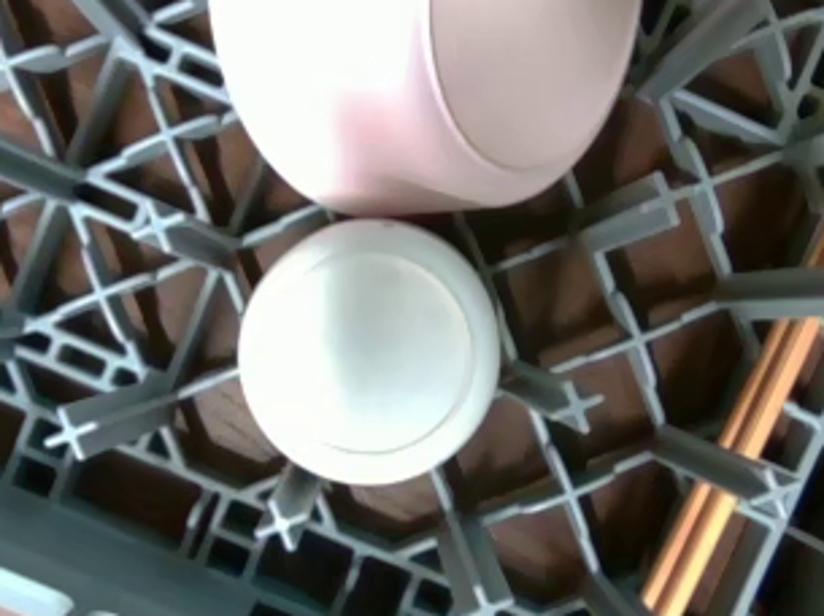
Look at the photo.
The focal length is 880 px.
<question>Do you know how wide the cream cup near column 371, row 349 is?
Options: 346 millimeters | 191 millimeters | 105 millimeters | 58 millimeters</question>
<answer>58 millimeters</answer>
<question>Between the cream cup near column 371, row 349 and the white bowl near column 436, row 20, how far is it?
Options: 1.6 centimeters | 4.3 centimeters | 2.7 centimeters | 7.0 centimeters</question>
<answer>7.0 centimeters</answer>
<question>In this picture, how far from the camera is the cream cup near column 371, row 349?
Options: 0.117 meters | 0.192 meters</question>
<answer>0.192 meters</answer>
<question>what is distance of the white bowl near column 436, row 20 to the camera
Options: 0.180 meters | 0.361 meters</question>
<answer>0.180 meters</answer>
